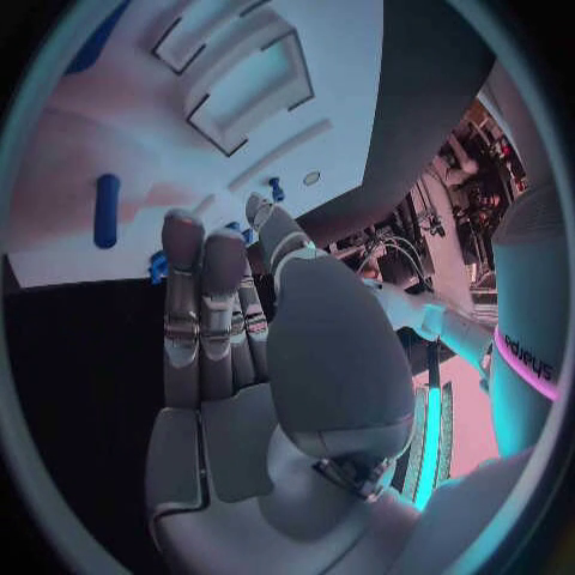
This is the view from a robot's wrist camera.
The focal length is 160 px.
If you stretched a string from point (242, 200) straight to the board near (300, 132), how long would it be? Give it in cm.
Looks like 9.1 cm.
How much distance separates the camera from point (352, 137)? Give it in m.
Around 0.136 m.
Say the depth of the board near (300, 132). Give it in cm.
Roughly 11.7 cm from the viewpoint.
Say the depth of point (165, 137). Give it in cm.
I'd estimate 7.3 cm.
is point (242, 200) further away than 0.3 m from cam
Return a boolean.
False
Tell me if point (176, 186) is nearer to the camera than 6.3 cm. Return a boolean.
False
